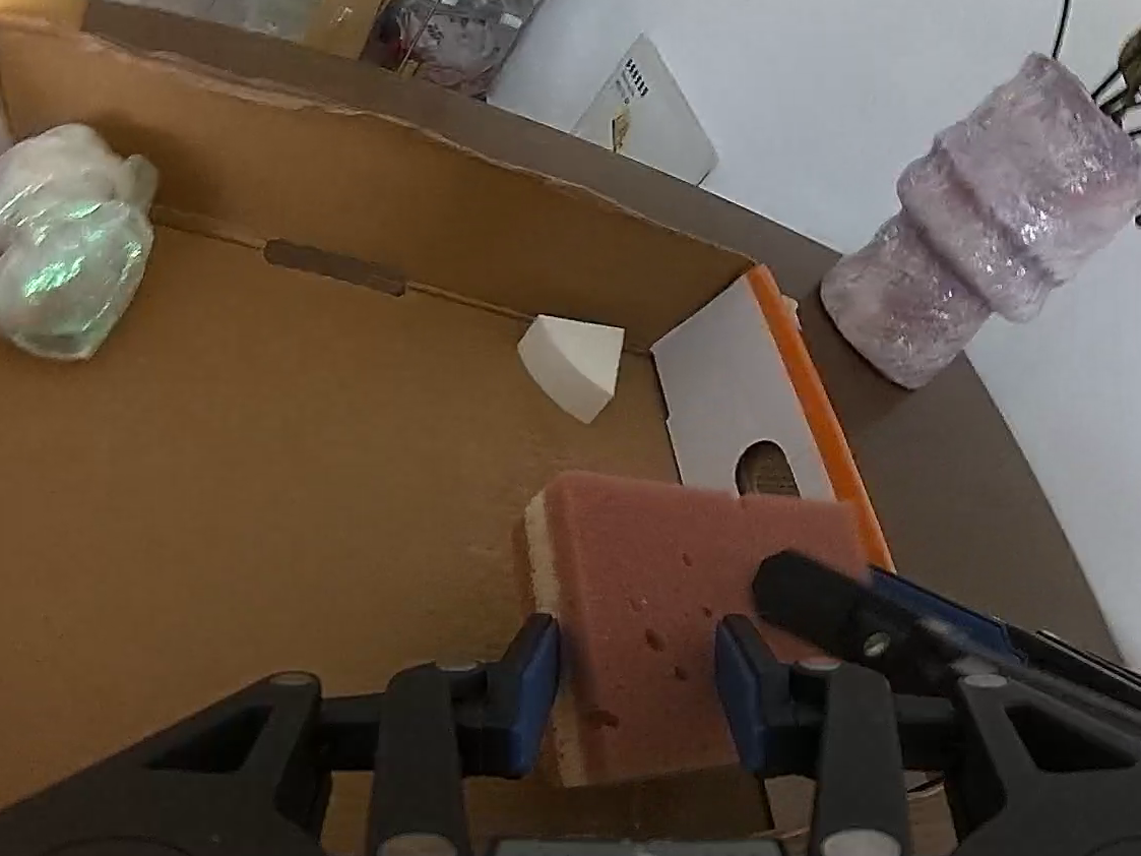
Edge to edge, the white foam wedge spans 0.039 m.
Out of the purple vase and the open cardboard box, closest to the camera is the open cardboard box.
